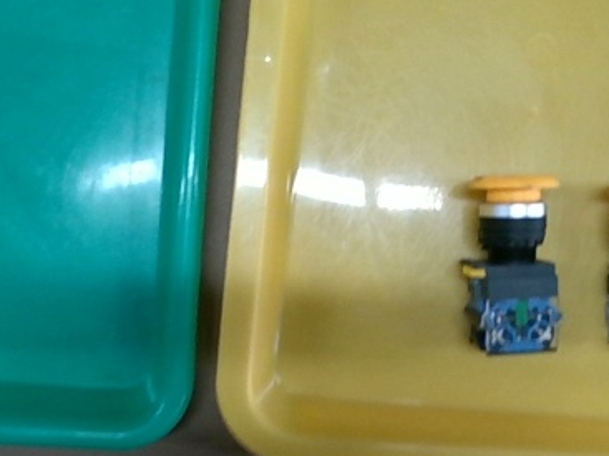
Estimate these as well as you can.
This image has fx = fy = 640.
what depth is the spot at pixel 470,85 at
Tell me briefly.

The camera is 299mm from the spot at pixel 470,85.

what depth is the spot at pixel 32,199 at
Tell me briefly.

The camera is 291mm from the spot at pixel 32,199.

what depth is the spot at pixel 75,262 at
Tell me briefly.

The camera is 291mm from the spot at pixel 75,262.

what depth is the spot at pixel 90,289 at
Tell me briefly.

The camera is 291mm from the spot at pixel 90,289.

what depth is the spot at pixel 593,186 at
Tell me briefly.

The camera is 300mm from the spot at pixel 593,186.

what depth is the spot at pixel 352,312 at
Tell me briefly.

The camera is 295mm from the spot at pixel 352,312.

